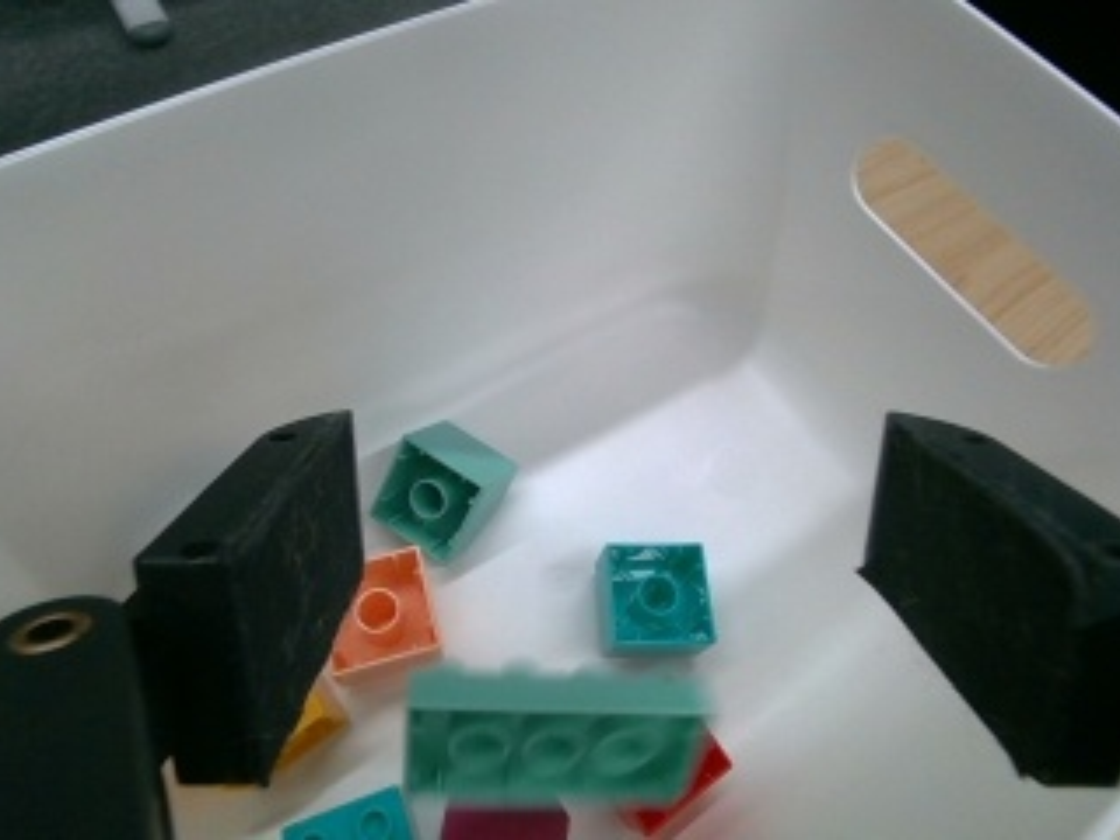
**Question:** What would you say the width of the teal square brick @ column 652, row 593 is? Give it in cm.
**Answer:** 3 centimeters

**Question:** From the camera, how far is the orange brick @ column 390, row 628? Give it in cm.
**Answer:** 21 centimeters

